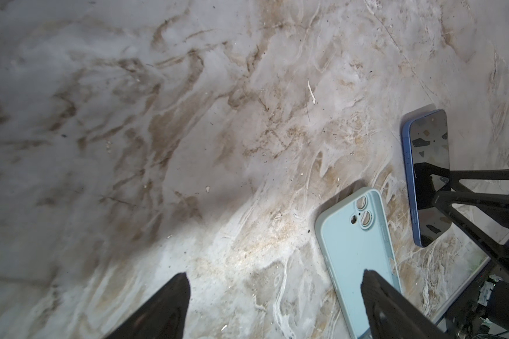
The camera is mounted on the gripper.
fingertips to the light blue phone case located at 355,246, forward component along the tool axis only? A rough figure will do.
~8 centimetres
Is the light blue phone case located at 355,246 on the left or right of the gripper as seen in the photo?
right
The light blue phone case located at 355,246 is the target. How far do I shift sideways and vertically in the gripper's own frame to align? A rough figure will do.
right: 8 centimetres and down: 6 centimetres
